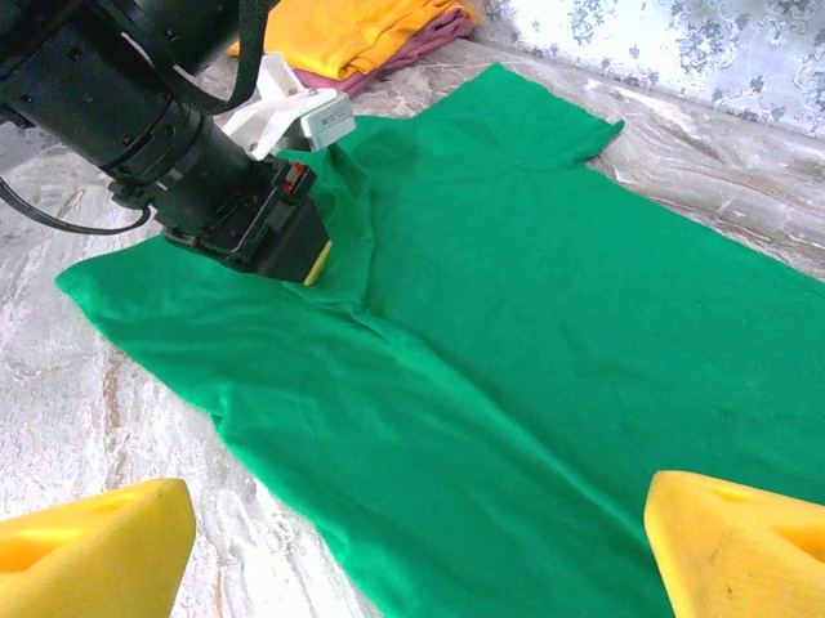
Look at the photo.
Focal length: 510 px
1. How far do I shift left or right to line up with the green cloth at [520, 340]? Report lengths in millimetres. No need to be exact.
right by 66
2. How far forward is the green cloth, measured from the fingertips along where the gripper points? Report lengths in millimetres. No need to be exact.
209
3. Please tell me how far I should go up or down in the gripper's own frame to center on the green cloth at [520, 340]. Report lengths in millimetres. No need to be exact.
down by 81
